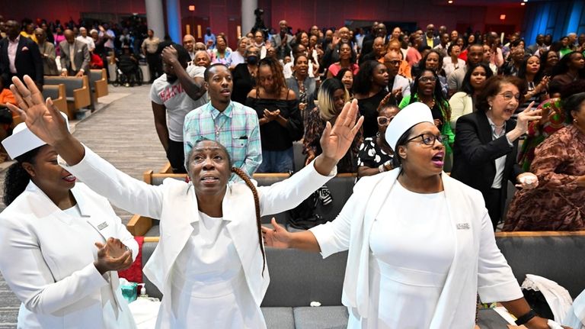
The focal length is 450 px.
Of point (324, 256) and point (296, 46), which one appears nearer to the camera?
point (324, 256)

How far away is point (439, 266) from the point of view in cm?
168

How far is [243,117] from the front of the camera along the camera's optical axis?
305 centimetres

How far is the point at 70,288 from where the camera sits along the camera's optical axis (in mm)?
1595

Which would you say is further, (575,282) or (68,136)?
(575,282)

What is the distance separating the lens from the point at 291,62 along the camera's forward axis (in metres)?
6.83

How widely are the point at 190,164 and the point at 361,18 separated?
1708 cm

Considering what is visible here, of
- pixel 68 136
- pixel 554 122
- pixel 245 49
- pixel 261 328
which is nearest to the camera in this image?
pixel 68 136

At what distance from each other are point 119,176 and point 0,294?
2327 mm

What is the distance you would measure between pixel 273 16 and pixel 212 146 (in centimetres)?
1650

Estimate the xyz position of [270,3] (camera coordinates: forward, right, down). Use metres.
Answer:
(17.36, -0.87, -6.20)

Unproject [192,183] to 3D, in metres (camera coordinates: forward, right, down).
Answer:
(1.84, -0.41, 0.08)

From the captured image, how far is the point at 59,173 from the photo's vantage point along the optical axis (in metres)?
1.73

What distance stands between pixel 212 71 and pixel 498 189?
2025 mm

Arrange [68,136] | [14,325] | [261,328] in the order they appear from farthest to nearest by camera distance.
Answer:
1. [14,325]
2. [261,328]
3. [68,136]

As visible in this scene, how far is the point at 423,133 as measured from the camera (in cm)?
178

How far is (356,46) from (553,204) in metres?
8.20

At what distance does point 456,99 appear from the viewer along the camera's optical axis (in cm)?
409

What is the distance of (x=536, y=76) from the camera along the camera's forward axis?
5523 mm

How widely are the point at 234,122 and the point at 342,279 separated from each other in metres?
1.26

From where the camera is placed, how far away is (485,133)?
8.85 feet

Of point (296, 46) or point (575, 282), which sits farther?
point (296, 46)

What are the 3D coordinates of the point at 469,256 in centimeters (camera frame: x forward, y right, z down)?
(166, 65, 34)
